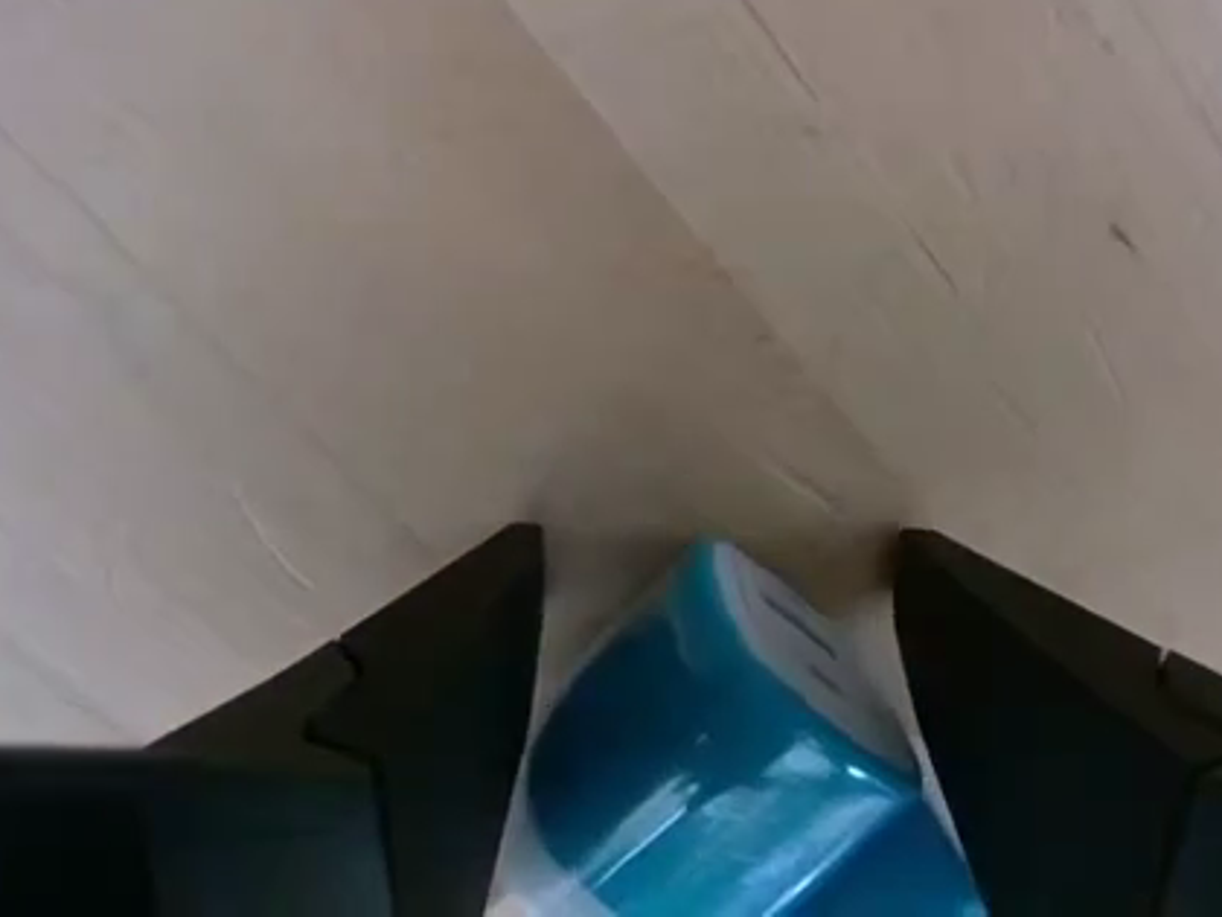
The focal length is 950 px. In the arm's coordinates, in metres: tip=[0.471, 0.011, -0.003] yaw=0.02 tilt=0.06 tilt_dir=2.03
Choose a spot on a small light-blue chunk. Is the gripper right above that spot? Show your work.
Small light-blue chunk: at (714, 740)
Going straight down, the gripper lands at: (715, 566)
Gap right in the picture ≈ -0.001 m
Gap up in the picture ≈ -0.006 m
Picture right, in the arm's axes = (cos(yaw), sin(yaw)) = (cos(0.02), sin(0.02)) = (1.000, 0.020)
Picture up, in the arm's axes = (-sin(yaw), cos(yaw)) = (-0.020, 1.000)
Move = gap right × picture right + gap up × picture up = -0.001 × (1.000, 0.020) + (-0.006) × (-0.020, 1.000) = (-0.001, -0.006) m
Target = tip + move = (0.471, 0.011) + (-0.001, -0.006) = (0.470, 0.005) m
Distance to move = √((-0.001)² + (-0.006)²) = 0.006 m
Lined up (within 0.02 m)? 0.006 < 0.02, so yes
